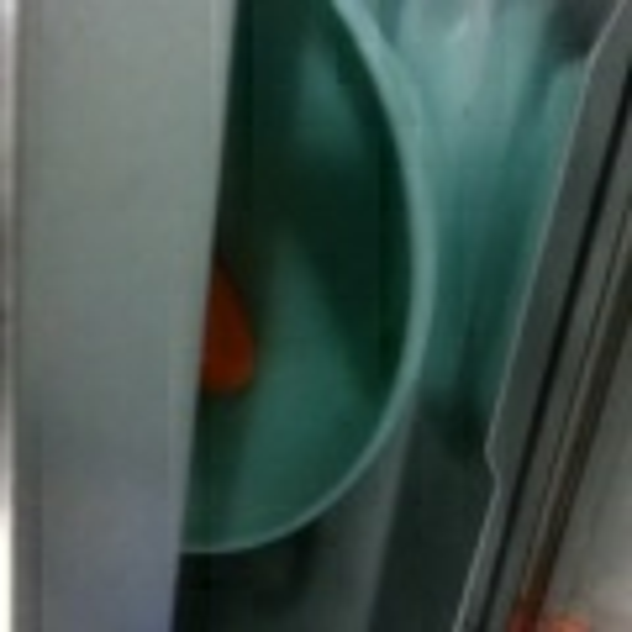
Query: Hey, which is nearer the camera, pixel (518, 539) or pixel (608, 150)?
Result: pixel (608, 150)
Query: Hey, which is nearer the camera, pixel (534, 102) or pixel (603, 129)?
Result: pixel (534, 102)
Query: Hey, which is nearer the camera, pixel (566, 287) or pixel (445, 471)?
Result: pixel (445, 471)
